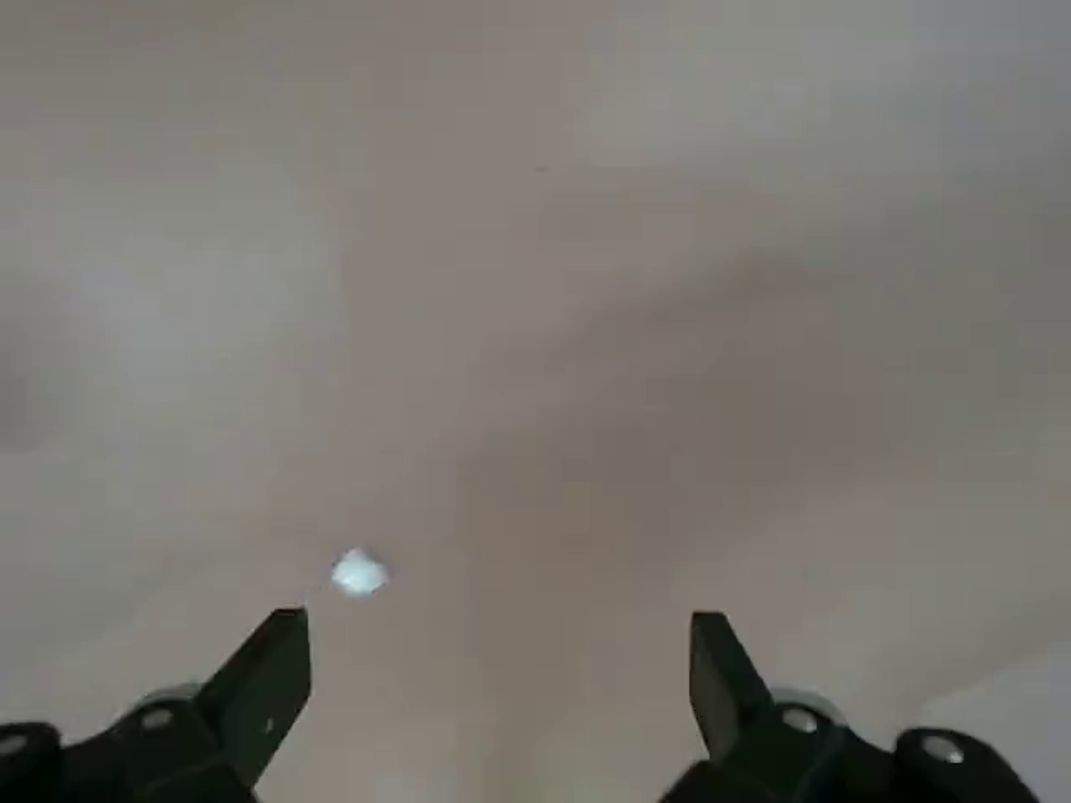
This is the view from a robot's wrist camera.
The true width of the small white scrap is 3.5cm.
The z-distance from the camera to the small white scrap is 49.9cm.
